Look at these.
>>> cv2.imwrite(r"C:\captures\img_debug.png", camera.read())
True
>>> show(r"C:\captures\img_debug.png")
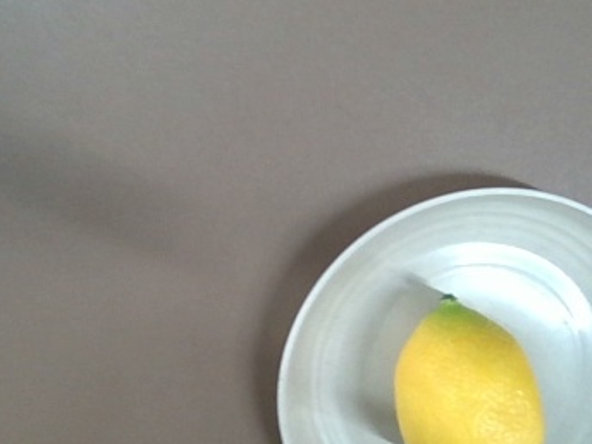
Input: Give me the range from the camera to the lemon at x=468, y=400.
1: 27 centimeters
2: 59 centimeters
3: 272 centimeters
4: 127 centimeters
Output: 1
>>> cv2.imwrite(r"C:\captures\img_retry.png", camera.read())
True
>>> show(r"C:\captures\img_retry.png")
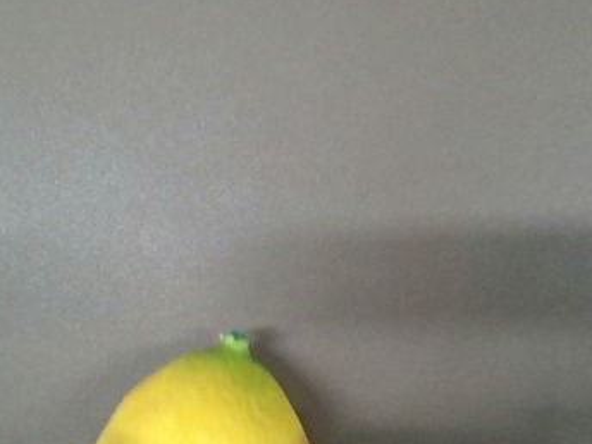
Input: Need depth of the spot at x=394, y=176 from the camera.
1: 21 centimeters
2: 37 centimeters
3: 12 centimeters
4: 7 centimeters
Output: 1
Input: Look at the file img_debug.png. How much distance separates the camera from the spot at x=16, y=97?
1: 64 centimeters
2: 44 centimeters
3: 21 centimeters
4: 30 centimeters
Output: 4
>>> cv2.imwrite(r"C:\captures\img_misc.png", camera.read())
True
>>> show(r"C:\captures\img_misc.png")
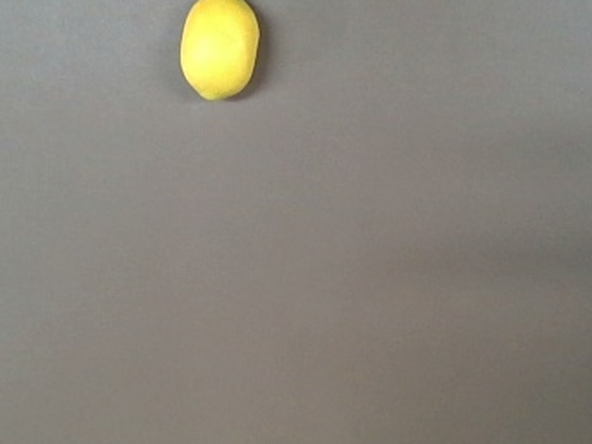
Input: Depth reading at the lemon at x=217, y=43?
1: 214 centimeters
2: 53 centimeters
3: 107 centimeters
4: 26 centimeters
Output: 2
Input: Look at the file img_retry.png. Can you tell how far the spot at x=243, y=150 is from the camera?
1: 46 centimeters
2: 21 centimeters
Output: 2
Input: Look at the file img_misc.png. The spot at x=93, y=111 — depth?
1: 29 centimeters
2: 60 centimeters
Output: 2
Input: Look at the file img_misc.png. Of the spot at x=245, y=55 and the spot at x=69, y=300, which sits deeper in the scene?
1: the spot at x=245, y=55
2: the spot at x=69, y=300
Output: 2
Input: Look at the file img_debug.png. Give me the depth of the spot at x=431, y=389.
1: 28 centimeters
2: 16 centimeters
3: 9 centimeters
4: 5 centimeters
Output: 1
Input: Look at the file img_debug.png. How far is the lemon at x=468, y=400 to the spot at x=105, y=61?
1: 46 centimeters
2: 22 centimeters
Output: 2
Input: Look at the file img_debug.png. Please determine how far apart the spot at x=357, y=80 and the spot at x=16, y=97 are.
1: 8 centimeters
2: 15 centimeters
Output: 2
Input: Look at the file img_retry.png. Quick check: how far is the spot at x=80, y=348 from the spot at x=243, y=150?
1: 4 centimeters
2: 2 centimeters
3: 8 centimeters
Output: 3
